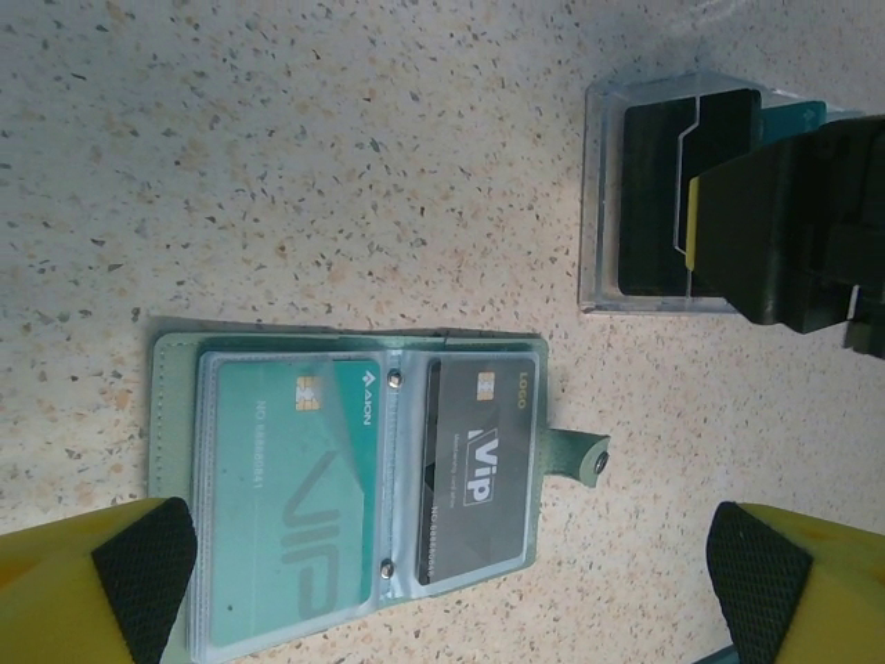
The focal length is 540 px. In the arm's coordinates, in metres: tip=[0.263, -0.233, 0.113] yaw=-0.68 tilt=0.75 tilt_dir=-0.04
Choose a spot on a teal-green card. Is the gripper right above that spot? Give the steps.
Teal-green card: pixel (291, 484)
Where the gripper would land: (277, 429)
Error right in the picture ≈ 0.004 m
Error up in the picture ≈ -0.018 m
Picture right, in the arm's axes = (cos(yaw), sin(yaw)) = (cos(-0.68), sin(-0.68)) = (0.778, -0.629)
Picture up, in the arm's axes = (-sin(yaw), cos(yaw)) = (0.629, 0.778)
Move = error right * picture right + error up * picture up = 0.004 * (0.778, -0.629) + (-0.018) * (0.629, 0.778) = (-0.008, -0.017) m
New position = tip + move = (0.263, -0.233) + (-0.008, -0.017) = (0.255, -0.250) m
Distance to move = sqrt((-0.008)^2 + (-0.017)^2) = 0.019 m
Lined up (within 0.02 m)? 0.019 < 0.02, so yes
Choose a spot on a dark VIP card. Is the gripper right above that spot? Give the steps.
Dark VIP card: pixel (476, 471)
Where the gripper would land: (277, 429)
Error right in the picture ≈ 0.079 m
Error up in the picture ≈ -0.028 m
Picture right, in the arm's axes = (cos(yaw), sin(yaw)) = (cos(-0.68), sin(-0.68)) = (0.778, -0.629)
Picture up, in the arm's axes = (-sin(yaw), cos(yaw)) = (0.629, 0.778)
Move = error right * picture right + error up * picture up = 0.079 * (0.778, -0.629) + (-0.028) * (0.629, 0.778) = (0.044, -0.071) m
New position = tip + move = (0.263, -0.233) + (0.044, -0.071) = (0.307, -0.304) m
Distance to move = sqrt(0.044^2 + (-0.071)^2) = 0.084 m
Lined up (within 0.02 m)? 0.084 >= 0.02, so no
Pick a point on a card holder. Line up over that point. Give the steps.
Card holder: pixel (173, 443)
Where the gripper would land: (277, 429)
Error right in the picture ≈ -0.029 m
Error up in the picture ≈ -0.001 m
Picture right, in the arm's axes = (cos(yaw), sin(yaw)) = (cos(-0.68), sin(-0.68)) = (0.778, -0.629)
Picture up, in the arm's axes = (-sin(yaw), cos(yaw)) = (0.629, 0.778)
Move = error right * picture right + error up * picture up = -0.029 * (0.778, -0.629) + (-0.001) * (0.629, 0.778) = (-0.023, 0.017) m
New position = tip + move = (0.263, -0.233) + (-0.023, 0.017) = (0.240, -0.216) m
Distance to move = sqrt((-0.023)^2 + 0.017^2) = 0.029 m
Already lined up (within 0.02 m)? 0.029 >= 0.02, so no
